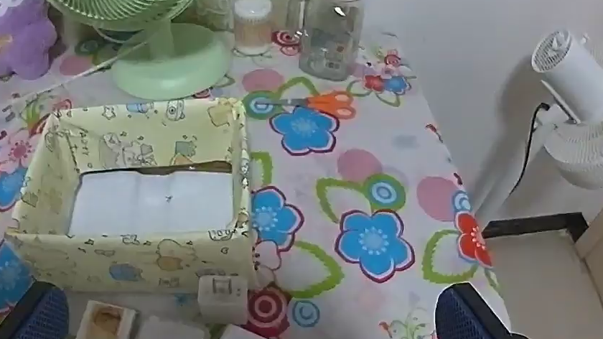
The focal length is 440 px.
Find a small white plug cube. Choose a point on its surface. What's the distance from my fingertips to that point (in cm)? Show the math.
Where the fingertips would meet: at (255, 282), depth ~ 12.9 cm
Small white plug cube: at (220, 292), depth ~ 35.2 cm
Forward = object depth - fingertip depth = 35.2 - 12.9 = 22.3 cm
Right of the fingertips ~ -2.7 cm
Down from the fingertips ~ 7.2 cm
Distance = sqrt(forward**2 + right**2 + down**2) = sqrt(22.3**2 + (-2.7)**2 + 7.2**2) = 23.6 cm
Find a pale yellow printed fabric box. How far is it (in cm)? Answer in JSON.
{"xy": [161, 133], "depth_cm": 44.3}
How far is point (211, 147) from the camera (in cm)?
46.1
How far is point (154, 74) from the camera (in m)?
0.595
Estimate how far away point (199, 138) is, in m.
0.451
